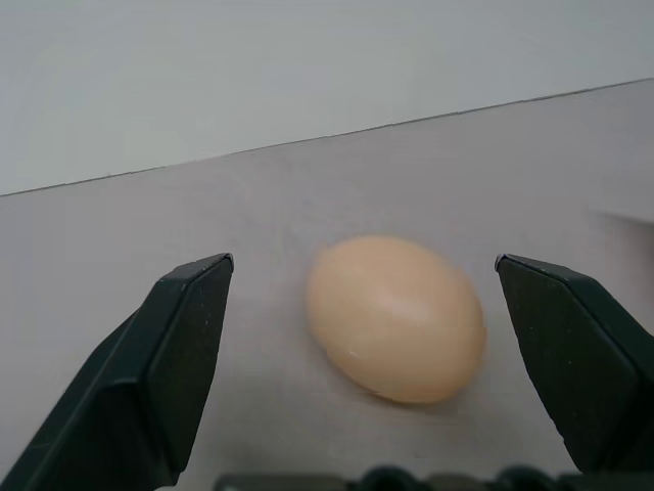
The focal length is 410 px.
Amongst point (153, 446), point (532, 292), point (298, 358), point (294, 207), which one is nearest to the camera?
point (153, 446)

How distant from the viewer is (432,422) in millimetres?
102

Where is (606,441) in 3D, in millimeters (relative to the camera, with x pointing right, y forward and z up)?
(45, 64, -31)

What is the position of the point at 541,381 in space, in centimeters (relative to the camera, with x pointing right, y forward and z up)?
(4.3, 8.0, -2.7)

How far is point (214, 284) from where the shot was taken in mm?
85

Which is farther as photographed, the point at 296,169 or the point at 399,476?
the point at 296,169

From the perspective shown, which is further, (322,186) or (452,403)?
(322,186)

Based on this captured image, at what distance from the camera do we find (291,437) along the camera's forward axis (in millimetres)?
95

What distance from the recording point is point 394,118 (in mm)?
218

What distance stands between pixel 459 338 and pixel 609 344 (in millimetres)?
36

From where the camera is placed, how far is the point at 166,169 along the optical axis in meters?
0.17

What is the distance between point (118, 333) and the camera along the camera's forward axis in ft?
0.22

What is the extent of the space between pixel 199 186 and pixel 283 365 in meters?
0.09

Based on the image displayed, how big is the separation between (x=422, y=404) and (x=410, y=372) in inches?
0.59

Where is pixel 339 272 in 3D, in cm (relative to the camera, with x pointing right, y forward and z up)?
(0.3, 10.9, -0.7)

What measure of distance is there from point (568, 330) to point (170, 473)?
7.5 centimetres

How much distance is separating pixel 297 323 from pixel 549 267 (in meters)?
0.07

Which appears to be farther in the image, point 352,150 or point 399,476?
point 352,150

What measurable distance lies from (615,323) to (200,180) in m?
0.15

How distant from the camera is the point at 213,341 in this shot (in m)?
0.08

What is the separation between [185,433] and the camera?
0.07 metres

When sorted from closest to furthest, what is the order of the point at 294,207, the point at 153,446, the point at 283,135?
the point at 153,446
the point at 294,207
the point at 283,135

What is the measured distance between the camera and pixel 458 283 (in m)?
0.11
